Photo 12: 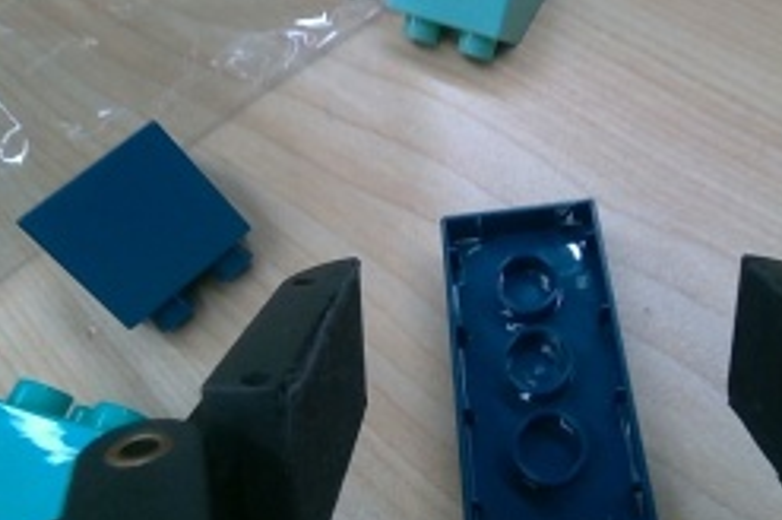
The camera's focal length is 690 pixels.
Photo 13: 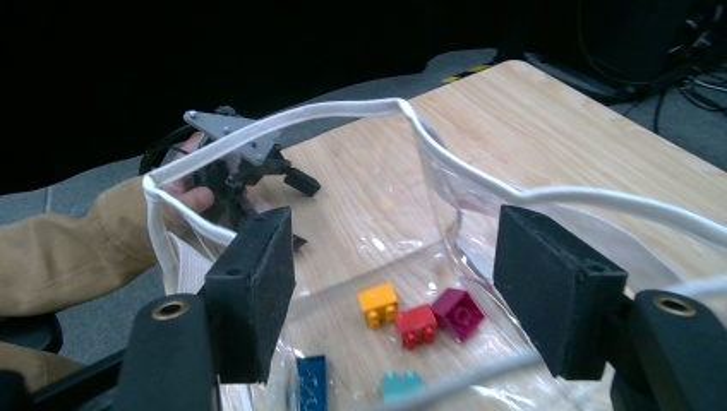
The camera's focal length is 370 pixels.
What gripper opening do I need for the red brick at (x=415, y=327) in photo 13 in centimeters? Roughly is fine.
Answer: Somewhere near 3 cm.
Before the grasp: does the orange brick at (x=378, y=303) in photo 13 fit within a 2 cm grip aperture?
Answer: Nope.
